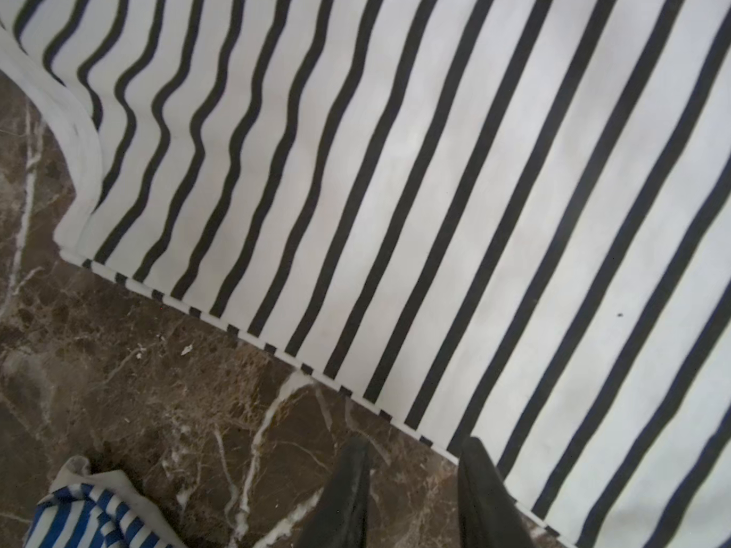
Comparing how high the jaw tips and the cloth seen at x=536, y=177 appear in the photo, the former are lower.
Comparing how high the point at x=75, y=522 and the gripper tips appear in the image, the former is lower.
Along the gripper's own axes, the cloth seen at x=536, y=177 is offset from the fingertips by 43 millimetres to the right, 54 millimetres up and 60 millimetres forward.
